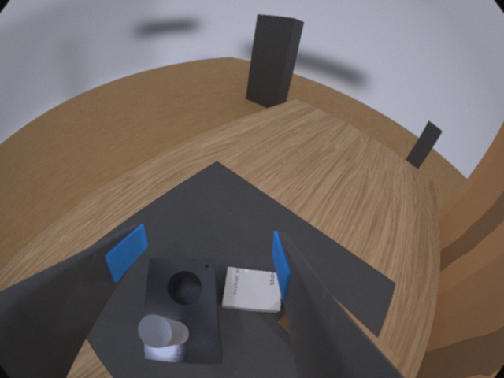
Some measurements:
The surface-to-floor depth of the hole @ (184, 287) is 3 centimeters.
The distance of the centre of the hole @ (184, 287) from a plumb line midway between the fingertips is 3 centimeters.
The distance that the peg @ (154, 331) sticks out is 6 centimeters.
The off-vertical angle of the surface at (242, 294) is 90 degrees.
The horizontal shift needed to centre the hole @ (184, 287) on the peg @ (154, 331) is 5 centimeters.
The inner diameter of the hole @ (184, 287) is 3 centimeters.
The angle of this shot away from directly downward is 44 degrees.
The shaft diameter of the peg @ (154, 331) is 2 centimeters.
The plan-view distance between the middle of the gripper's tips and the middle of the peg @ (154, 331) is 7 centimeters.
